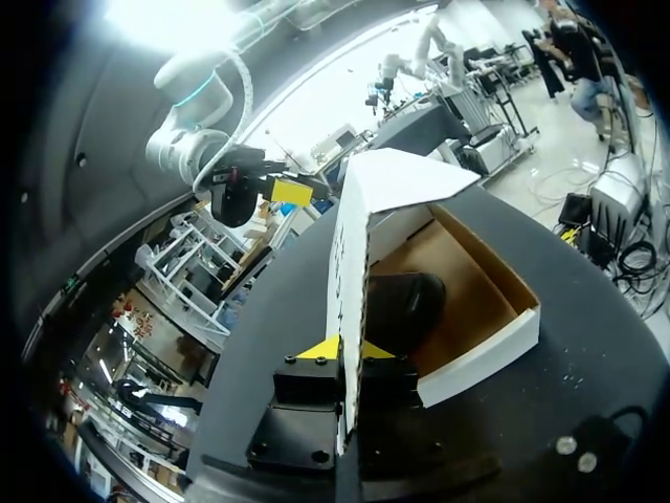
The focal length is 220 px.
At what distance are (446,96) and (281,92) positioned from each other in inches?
135.76

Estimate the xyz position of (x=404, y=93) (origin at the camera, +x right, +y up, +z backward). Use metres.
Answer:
(1.099, 3.026, -3.094)

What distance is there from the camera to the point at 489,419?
0.083 metres

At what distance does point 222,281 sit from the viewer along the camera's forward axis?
2977 millimetres

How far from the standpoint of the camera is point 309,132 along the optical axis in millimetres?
3987

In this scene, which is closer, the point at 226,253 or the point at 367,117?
the point at 226,253

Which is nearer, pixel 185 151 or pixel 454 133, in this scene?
pixel 185 151

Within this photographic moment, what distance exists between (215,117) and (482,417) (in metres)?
0.525

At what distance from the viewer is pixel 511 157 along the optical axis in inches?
46.04

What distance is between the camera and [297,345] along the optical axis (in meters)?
0.296

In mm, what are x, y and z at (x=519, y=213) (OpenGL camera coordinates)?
(175, 46, -166)

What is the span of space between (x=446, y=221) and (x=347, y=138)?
446.3 cm

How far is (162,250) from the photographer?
2293 millimetres

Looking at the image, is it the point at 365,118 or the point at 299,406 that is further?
the point at 365,118

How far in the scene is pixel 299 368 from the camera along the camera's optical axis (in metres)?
0.074

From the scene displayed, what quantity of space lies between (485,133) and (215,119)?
5.668 feet

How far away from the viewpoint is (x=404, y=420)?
0.183 ft
